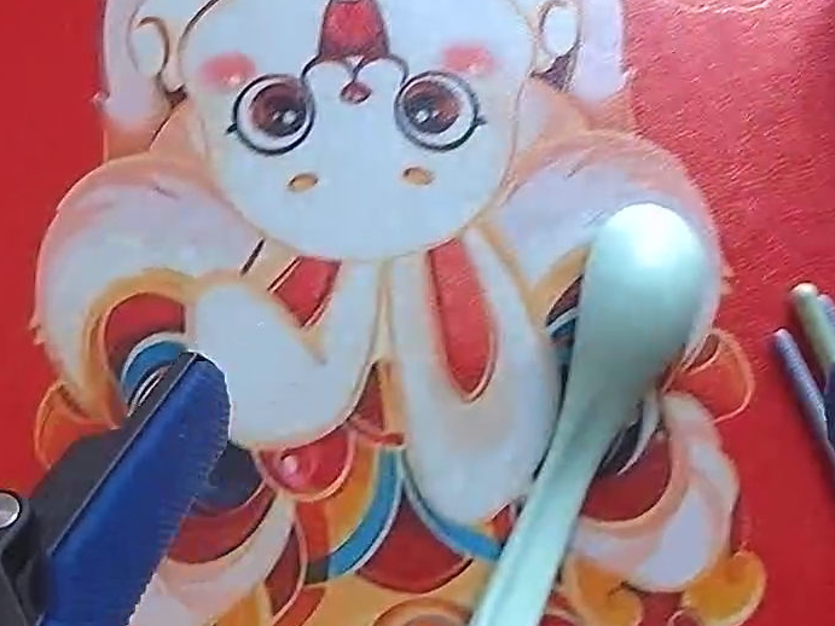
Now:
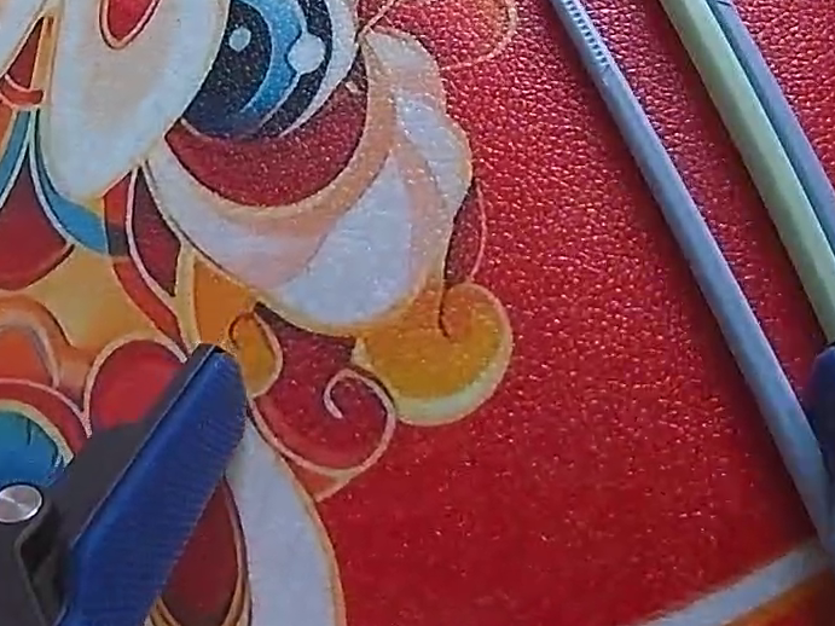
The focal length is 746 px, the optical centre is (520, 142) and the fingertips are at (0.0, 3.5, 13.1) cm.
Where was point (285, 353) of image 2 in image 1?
[643, 607]
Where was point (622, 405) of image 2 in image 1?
[820, 601]
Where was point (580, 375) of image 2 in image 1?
[800, 590]
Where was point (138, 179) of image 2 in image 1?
[517, 508]
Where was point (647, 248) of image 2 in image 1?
[830, 517]
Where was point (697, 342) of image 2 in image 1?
out of view
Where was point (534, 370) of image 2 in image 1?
[777, 591]
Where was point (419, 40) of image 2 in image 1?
[697, 400]
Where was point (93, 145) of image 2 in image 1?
[469, 482]
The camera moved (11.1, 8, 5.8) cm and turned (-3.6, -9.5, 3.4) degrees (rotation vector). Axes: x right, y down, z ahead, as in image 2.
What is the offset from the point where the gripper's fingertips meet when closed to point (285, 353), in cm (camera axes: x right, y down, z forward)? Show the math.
Same point in image 1: (643, 607)
Lens distortion: too large to triangulate
Depth by eye ≈ 11.9 cm
Right of the camera ≈ -4.0 cm
Down from the camera ≈ 3.6 cm
From the fingertips = (right, down, depth) − fingertips = (-4.0, 3.6, 11.9) − (0.0, 3.5, 13.1) = (-4.0, 0.1, -1.2) cm
Between the fingers? maybe
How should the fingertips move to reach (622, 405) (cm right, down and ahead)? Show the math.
Same point in image 1: (820, 601)
Lens distortion: too large to triangulate
Depth by eye ≈ 11.5 cm
Right of the camera ≈ 1.7 cm
Down from the camera ≈ 4.3 cm
From the fingertips = (right, down, depth) − fingertips = (1.7, 4.3, 11.5) − (0.0, 3.5, 13.1) = (1.7, 0.8, -1.6) cm
Between the fingers? yes
